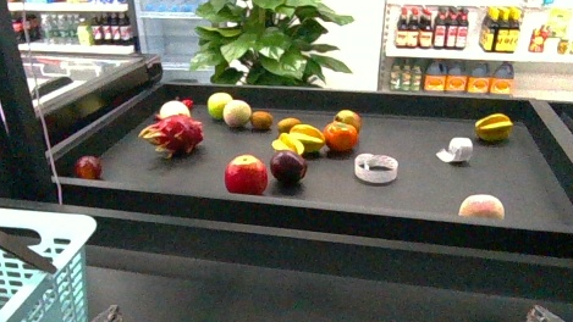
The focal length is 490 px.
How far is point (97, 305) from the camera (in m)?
0.766
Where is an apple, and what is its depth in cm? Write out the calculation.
Position in the image: (244, 172)
Edges: (225, 175), (266, 175)
Size in pixels = 266 - 225 = 41 px
Physical size ≈ 9.2 cm
Distance = focal length · physical size / size in pixels = 490 · 9.2 / 41 = 110.0 cm
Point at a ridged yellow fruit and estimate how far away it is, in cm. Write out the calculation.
Position in the image: (495, 128)
Edges: (475, 128), (512, 128)
Size in pixels = 512 - 475 = 37 px
Physical size ≈ 9.3 cm
Distance = focal length · physical size / size in pixels = 490 · 9.3 / 37 = 123.2 cm
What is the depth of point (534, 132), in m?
1.320
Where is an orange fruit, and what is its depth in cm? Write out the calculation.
Position in the image: (340, 134)
Edges: (325, 137), (357, 137)
Size in pixels = 357 - 325 = 32 px
Physical size ≈ 8.3 cm
Distance = focal length · physical size / size in pixels = 490 · 8.3 / 32 = 127.1 cm
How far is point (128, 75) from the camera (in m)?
1.603
